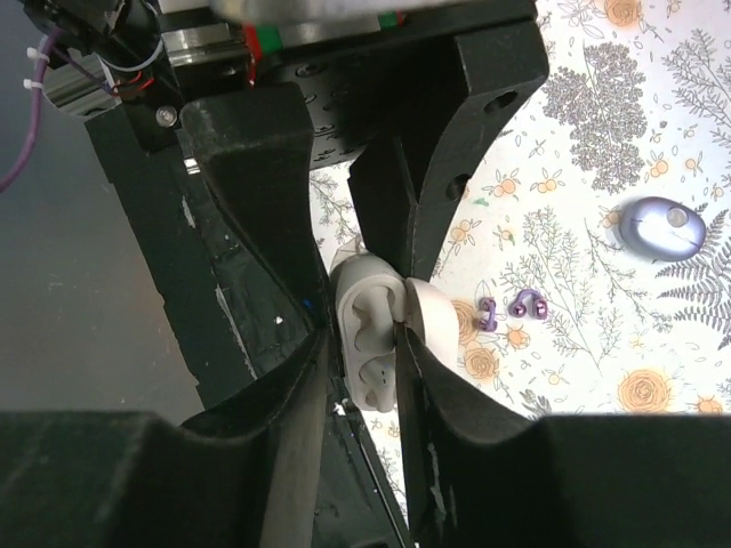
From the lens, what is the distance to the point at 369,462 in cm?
39.9

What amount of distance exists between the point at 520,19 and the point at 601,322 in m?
0.354

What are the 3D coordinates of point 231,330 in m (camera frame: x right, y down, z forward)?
(-0.122, 0.047, 0.407)

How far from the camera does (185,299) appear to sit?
1.347ft

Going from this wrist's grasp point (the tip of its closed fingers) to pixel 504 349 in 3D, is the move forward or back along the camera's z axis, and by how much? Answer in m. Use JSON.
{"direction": "forward", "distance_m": 0.242}

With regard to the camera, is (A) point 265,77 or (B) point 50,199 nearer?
(A) point 265,77

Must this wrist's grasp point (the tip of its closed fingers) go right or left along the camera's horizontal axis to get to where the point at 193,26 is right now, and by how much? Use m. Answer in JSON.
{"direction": "left", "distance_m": 0.030}

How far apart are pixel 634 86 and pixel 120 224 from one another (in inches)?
18.83

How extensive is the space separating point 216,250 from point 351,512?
26.6cm

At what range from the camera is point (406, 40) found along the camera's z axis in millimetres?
86

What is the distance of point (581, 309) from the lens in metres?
0.388

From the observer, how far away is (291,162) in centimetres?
8.9

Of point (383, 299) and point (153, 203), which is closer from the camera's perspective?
point (383, 299)

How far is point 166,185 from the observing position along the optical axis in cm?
41.3

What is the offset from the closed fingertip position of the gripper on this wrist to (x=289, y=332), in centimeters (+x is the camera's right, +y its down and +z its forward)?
(-6.8, 3.0, 25.7)

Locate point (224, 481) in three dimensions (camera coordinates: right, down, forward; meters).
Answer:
(-0.016, 0.023, 0.050)

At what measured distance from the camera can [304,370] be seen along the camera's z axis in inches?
4.05

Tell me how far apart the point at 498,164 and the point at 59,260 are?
414mm

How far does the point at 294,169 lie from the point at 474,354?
333mm

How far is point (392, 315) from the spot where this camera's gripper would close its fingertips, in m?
0.012

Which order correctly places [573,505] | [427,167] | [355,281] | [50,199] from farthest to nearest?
[50,199]
[355,281]
[427,167]
[573,505]

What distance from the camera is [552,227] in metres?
0.390

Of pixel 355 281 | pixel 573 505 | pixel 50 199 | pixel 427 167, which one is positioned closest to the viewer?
pixel 573 505

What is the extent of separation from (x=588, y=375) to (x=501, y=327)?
0.280 ft

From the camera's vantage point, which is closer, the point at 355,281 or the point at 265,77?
the point at 265,77

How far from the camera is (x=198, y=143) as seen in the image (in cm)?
7.7

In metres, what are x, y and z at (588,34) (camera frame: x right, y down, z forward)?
(0.196, -0.215, 0.390)
